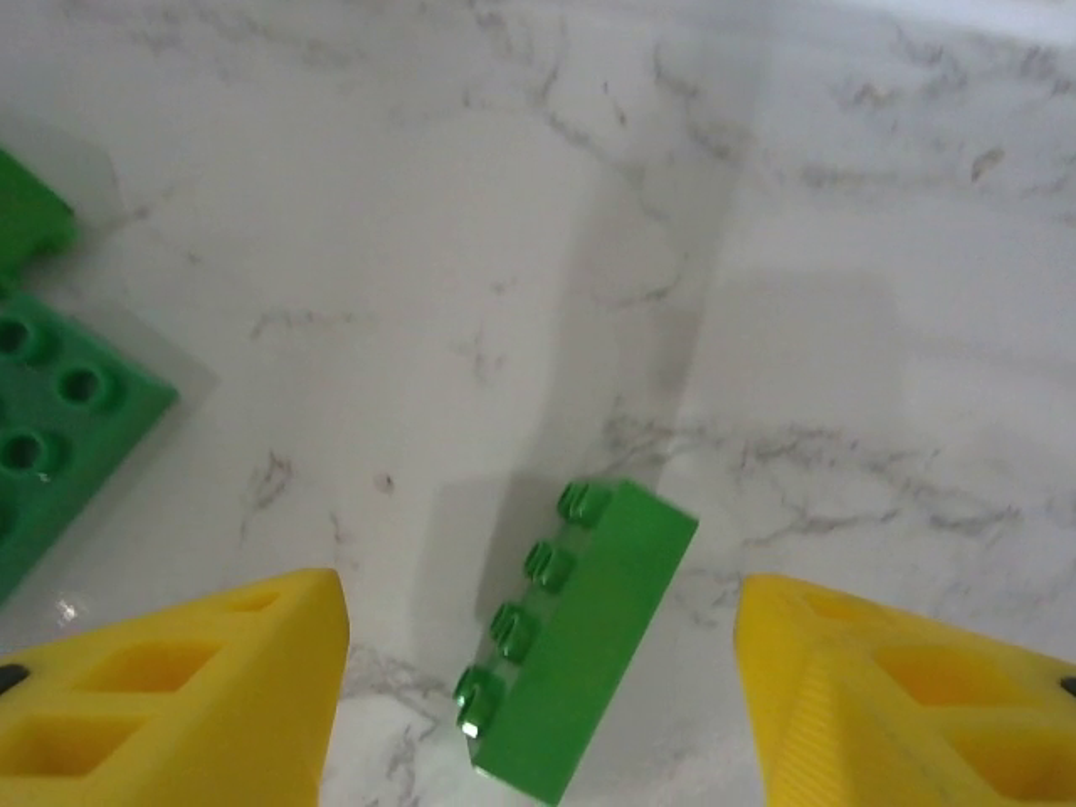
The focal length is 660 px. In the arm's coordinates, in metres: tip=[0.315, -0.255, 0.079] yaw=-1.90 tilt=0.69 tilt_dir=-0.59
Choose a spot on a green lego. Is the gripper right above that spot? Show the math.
Green lego: pixel (36, 217)
Spot straight below the gripper: (486, 561)
Offset right in the picture ~ -0.099 m
Offset up in the picture ~ 0.072 m
Picture right, in the arm's axes = (cos(yaw), sin(yaw)) = (cos(-1.90), sin(-1.90)) = (-0.323, -0.946)
Picture up, in the arm's axes = (-sin(yaw), cos(yaw)) = (0.946, -0.323)
Move = offset right * picture right + offset up * picture up = -0.099 * (-0.323, -0.946) + 0.072 * (0.946, -0.323) = (0.100, 0.070) m
Target = tip + move = (0.315, -0.255) + (0.100, 0.070) = (0.415, -0.185) m
Distance to move = sqrt(0.100**2 + 0.070**2) = 0.122 m
Lined up (within 0.02 m)? 0.122 >= 0.02, so no
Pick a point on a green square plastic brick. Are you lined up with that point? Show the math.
Green square plastic brick: pixel (535, 698)
Spot straight below the gripper: (486, 561)
Offset right in the picture ~ 0.007 m
Offset up in the picture ~ -0.023 m
Picture right, in the arm's axes = (cos(yaw), sin(yaw)) = (cos(-1.90), sin(-1.90)) = (-0.323, -0.946)
Picture up, in the arm's axes = (-sin(yaw), cos(yaw)) = (0.946, -0.323)
Move = offset right * picture right + offset up * picture up = 0.007 * (-0.323, -0.946) + (-0.023) * (0.946, -0.323) = (-0.024, 0.001) m
Target = tip + move = (0.315, -0.255) + (-0.024, 0.001) = (0.291, -0.254) m
Distance to move = sqrt((-0.024)**2 + 0.001**2) = 0.024 m
Lined up (within 0.02 m)? 0.024 >= 0.02, so no
